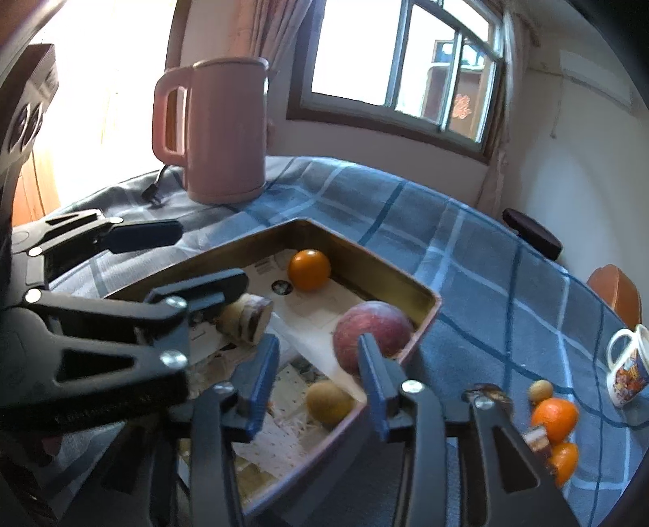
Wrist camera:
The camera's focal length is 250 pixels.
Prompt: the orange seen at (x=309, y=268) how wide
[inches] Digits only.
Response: 1.4

